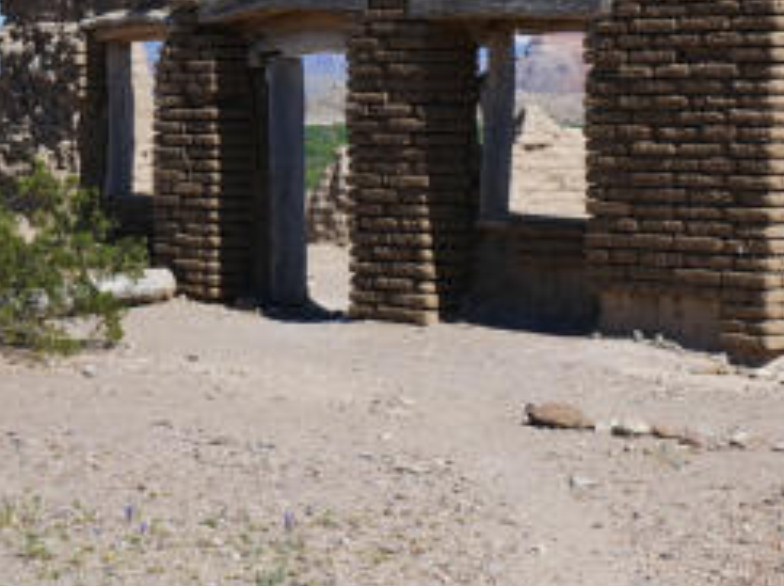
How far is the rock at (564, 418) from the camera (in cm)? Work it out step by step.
Edges: (524, 419), (595, 422)
True size ≈ 38.8 cm
Size in pixels = √((595 − 524)² + (422 − 419)²) = 71 px
Focal length ≈ 2190 px
Distance = focal length × true size / size in pixels = 2190 × 38.8 / 71 = 1196.8 cm
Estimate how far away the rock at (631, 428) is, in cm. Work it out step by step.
Edges: (610, 426), (653, 432)
True size ≈ 23.3 cm
Size in pixels = √((653 − 610)² + (432 − 426)²) = 43 px
Distance = focal length × true size / size in pixels = 2190 × 23.3 / 43 = 1186.7 cm
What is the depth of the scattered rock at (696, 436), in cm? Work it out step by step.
Edges: (677, 432), (712, 442)
True size ≈ 19.1 cm
Size in pixels = √((712 − 677)² + (442 − 432)²) = 36 px
Distance = focal length × true size / size in pixels = 2190 × 19.1 / 36 = 1161.9 cm
